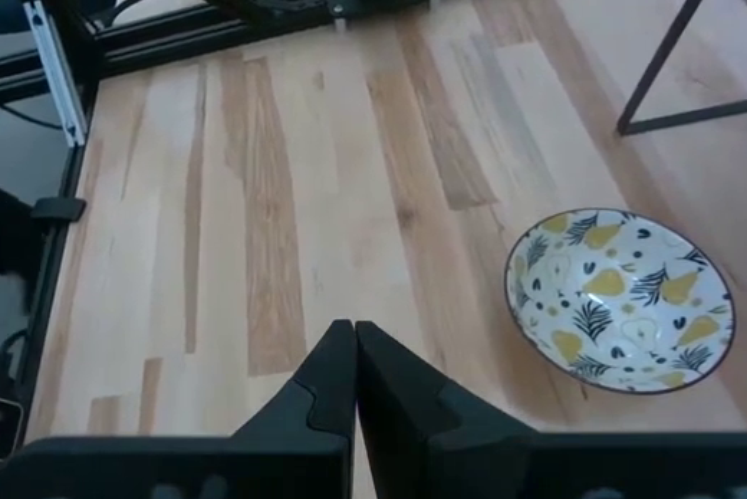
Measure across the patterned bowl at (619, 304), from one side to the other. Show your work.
Physical span ≈ 10.8 cm
Opposite edges: (578, 377), (660, 225)
Span in pixels = √((660 - 578)² + (377 - 225)²) = 173 px
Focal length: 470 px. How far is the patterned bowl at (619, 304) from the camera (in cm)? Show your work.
Depth = focal length × physical span / span in pixels = 470 × 10.8 / 173 = 29.3 cm
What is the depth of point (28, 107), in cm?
58.5
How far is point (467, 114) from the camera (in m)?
0.439
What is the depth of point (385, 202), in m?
0.408
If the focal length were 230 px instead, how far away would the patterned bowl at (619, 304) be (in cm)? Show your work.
Depth = focal length × physical span / span in pixels = 230 × 10.8 / 173 = 14.4 cm
